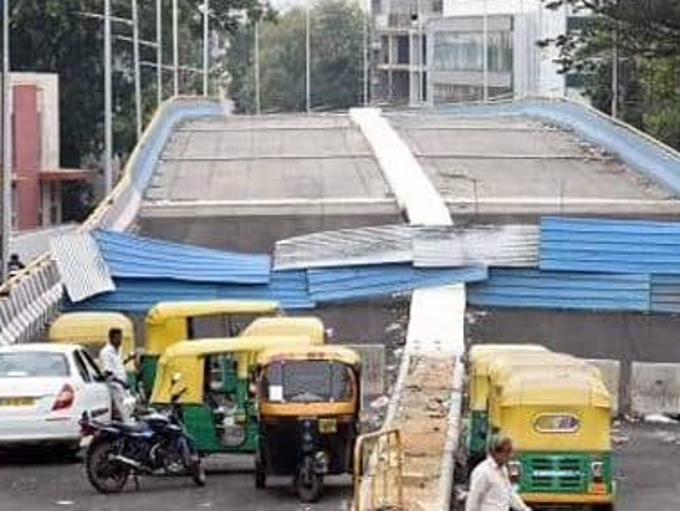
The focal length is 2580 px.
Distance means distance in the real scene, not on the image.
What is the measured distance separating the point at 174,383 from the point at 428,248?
62.6 feet

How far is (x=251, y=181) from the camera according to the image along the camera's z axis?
67.9m

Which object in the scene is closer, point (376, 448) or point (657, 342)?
point (376, 448)

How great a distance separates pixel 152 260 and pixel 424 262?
16.8ft

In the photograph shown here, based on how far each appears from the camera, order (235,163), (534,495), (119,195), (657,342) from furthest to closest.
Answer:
(235,163), (119,195), (657,342), (534,495)

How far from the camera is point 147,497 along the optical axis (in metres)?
28.0

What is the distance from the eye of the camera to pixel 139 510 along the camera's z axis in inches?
1063

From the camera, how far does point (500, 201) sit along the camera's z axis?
61.6m

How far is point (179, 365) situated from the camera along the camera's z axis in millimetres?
29917

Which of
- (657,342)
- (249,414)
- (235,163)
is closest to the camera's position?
(249,414)

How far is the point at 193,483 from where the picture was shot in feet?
95.4

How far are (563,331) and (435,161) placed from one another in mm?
26995

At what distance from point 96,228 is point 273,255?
11.7ft

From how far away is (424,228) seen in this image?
49.9m

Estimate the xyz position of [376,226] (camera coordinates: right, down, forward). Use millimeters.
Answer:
(785, -628, 56154)

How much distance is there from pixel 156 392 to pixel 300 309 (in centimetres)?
1624

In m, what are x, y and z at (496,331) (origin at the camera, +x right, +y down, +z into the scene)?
(2.74, 1.32, 44.99)

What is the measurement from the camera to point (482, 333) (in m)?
44.5

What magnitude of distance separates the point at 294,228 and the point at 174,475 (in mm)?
28516

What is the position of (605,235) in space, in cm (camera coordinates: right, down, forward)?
(509, -38, 4937)

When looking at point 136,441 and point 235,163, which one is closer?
point 136,441

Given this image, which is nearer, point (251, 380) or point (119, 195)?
point (251, 380)

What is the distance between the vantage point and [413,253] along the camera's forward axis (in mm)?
48554
